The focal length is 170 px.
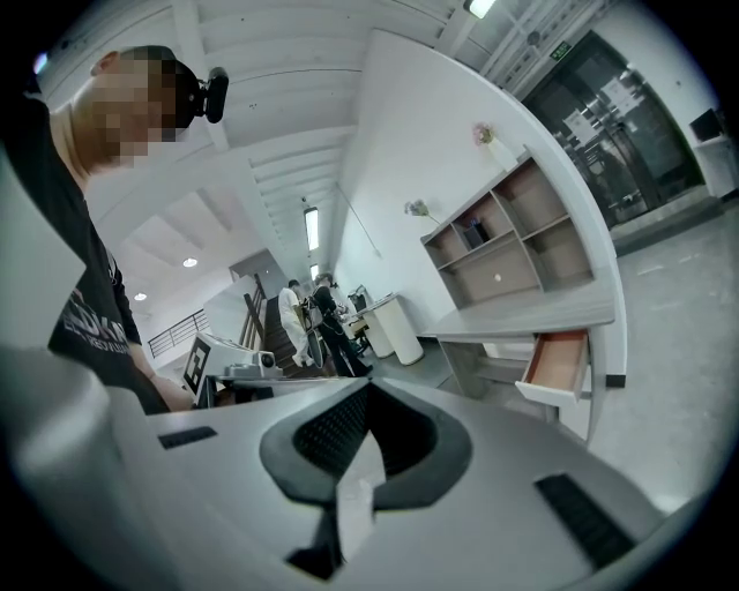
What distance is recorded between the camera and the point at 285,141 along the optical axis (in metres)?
1.267

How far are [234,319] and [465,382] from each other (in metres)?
3.791

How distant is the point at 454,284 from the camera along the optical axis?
1135 mm

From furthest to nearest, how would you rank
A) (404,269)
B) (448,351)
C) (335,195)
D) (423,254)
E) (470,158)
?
(335,195)
(404,269)
(423,254)
(448,351)
(470,158)

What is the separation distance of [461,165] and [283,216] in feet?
7.756

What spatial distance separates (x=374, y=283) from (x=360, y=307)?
671 millimetres

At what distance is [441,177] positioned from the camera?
37.05 inches

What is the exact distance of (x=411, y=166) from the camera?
1.100 m

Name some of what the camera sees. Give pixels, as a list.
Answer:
- drawer [559, 364]

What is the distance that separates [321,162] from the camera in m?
1.757

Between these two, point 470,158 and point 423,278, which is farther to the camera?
point 423,278

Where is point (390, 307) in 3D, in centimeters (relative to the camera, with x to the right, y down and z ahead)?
(22.1, 13.6, 171.2)

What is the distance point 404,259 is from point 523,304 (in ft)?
3.967

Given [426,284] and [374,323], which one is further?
[374,323]

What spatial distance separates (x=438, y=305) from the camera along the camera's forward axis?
1.547 metres

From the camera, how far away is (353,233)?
2.525 m

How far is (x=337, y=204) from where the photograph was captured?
2562 mm

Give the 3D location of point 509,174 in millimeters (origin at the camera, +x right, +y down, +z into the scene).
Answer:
(579, -489, 516)
